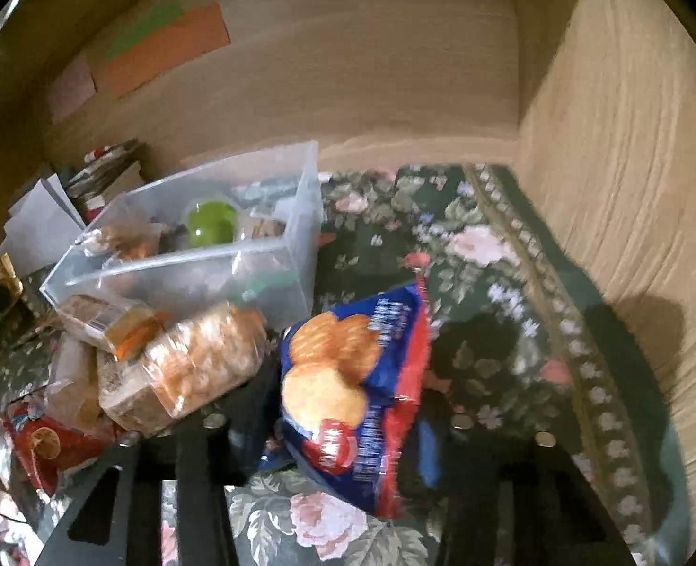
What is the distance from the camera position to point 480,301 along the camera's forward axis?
0.581ft

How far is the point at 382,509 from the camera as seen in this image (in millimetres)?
74

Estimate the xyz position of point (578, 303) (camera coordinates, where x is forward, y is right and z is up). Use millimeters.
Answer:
(163, 168, -13)

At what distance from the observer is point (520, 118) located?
25.1cm

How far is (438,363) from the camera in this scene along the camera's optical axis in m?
0.15

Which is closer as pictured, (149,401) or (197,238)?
(149,401)

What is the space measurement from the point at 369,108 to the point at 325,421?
0.31m

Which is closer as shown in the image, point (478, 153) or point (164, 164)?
point (478, 153)

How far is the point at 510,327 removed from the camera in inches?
6.30

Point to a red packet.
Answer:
(46,445)

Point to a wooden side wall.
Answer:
[628, 171]

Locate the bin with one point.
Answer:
(192, 275)

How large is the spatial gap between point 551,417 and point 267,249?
0.17 metres

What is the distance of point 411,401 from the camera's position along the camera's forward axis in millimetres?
88

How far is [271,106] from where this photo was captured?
0.29 m

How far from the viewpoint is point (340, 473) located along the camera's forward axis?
76 millimetres

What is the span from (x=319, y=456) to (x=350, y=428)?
13mm

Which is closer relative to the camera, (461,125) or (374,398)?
(374,398)

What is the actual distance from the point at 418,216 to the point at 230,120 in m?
0.26

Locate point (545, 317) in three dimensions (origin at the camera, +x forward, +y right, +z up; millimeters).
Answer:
(161, 131, -21)
